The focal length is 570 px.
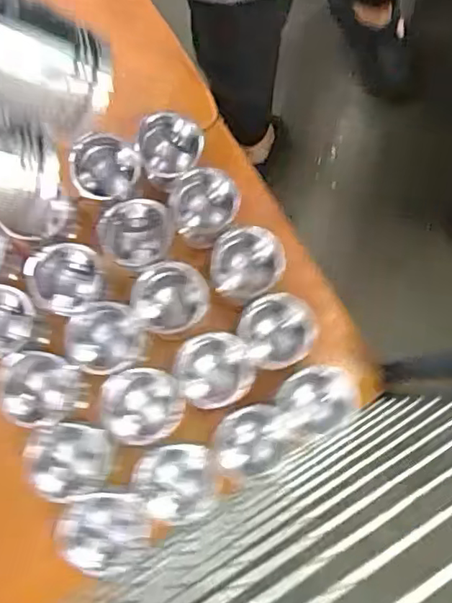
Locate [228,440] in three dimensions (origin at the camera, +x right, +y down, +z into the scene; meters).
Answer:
(0.003, 0.174, 0.723)

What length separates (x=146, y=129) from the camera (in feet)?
2.500

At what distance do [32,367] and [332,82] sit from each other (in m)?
0.793

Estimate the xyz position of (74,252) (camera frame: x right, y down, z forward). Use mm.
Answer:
(-194, -62, 735)

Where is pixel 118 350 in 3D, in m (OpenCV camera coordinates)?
(-0.142, 0.064, 0.764)

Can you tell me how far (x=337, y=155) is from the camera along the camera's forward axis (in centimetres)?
113.8

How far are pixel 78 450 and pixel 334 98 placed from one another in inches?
32.27

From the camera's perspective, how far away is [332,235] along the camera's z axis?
113.5 cm

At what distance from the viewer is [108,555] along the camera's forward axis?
0.683 meters

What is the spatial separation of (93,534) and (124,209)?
39.6 cm

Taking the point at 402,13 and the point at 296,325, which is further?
the point at 402,13

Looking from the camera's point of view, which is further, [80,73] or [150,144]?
[150,144]

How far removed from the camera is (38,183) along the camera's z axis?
451 millimetres

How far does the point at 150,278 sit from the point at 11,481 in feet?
1.193

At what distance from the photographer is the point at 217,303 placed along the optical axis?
2.553 feet

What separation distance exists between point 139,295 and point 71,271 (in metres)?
0.115

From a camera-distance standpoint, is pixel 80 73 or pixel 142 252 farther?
pixel 142 252

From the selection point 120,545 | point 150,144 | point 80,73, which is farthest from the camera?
point 150,144

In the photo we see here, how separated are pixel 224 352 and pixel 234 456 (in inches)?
5.05

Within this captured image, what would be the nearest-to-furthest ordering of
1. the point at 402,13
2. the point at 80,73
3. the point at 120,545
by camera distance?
1. the point at 80,73
2. the point at 120,545
3. the point at 402,13

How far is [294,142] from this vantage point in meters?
1.117

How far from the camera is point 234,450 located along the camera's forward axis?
28.22 inches

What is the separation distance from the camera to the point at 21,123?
43.8 centimetres
